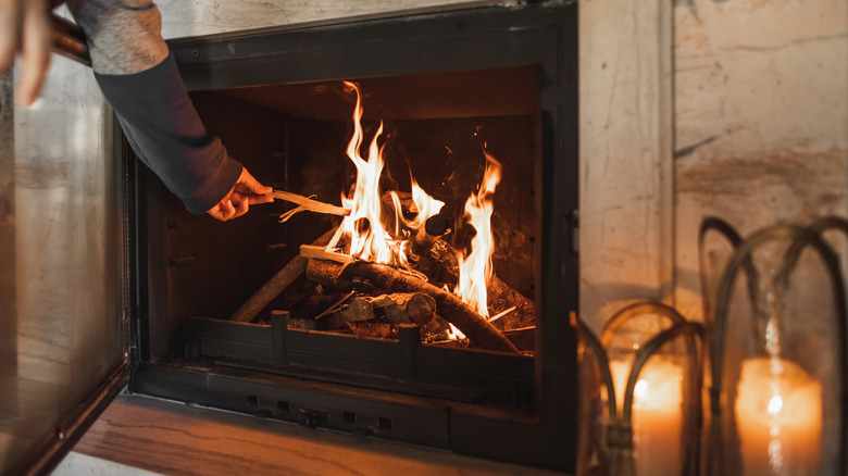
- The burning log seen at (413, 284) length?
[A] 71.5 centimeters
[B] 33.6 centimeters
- [B]
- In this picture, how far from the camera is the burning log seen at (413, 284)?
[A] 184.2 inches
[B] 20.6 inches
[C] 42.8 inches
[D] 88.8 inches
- [C]
